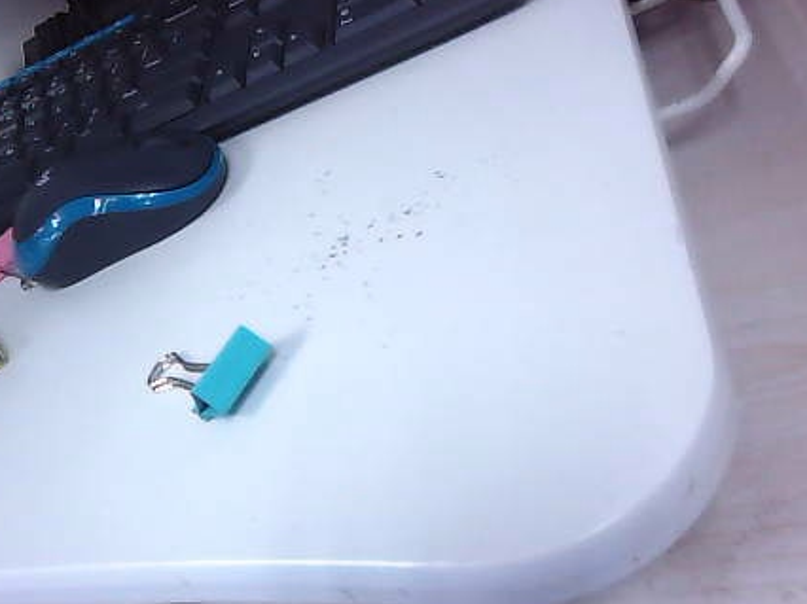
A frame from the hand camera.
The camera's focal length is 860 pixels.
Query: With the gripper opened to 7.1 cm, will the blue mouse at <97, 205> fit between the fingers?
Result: Yes.
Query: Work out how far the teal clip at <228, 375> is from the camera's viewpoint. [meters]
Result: Approximately 0.244 m.
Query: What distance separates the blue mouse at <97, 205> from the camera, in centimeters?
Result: 33.9 cm.
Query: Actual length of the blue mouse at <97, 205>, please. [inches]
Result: 3.6 in or so.
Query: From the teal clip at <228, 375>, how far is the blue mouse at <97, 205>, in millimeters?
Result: roughly 127 mm
